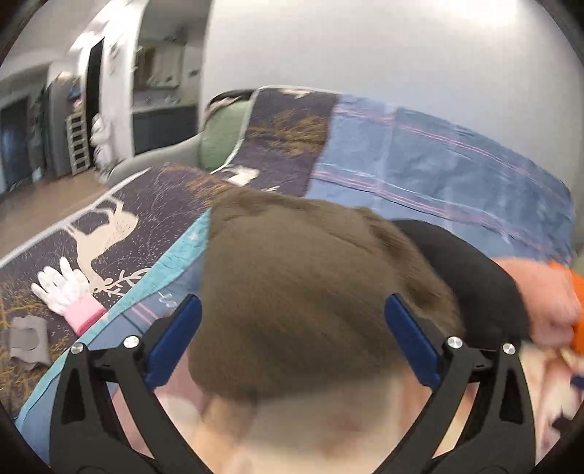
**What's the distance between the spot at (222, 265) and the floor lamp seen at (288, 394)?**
There isn't a floor lamp in this view.

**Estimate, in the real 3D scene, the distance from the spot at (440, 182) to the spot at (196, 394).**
Around 36.7 in.

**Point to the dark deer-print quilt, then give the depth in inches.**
(146, 211), 16.8 in

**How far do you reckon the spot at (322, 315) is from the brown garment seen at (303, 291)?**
Around 0.9 in.

